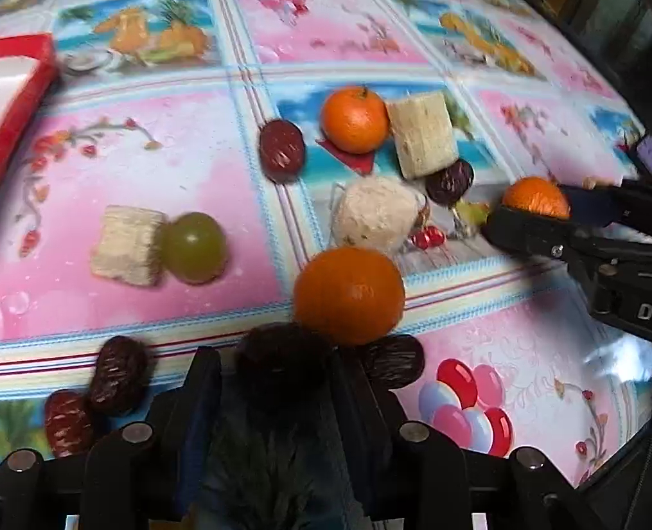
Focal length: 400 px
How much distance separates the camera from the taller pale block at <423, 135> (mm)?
roughly 165 millimetres
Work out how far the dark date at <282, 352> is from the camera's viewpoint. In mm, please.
roughly 110 millimetres
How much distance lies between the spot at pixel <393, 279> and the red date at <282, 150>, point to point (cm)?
roughly 7.4 centimetres
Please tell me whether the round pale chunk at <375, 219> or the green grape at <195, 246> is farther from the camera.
the round pale chunk
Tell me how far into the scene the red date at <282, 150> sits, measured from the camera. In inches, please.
roughly 6.3 inches
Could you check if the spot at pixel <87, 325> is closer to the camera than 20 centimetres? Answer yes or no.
yes
